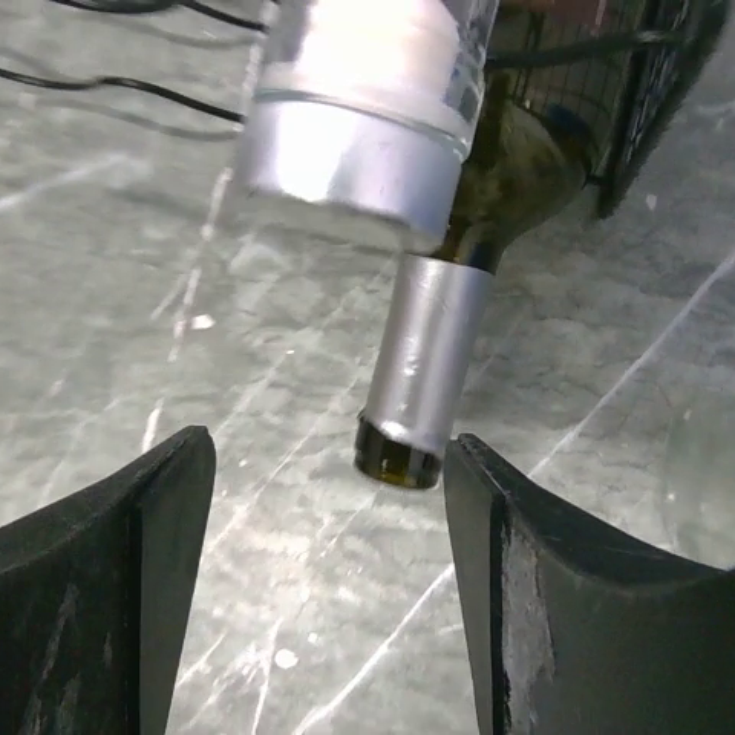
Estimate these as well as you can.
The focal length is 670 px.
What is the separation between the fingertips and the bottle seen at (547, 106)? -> 11.1 cm
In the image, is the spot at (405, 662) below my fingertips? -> yes
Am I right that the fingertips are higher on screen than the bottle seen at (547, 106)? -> no
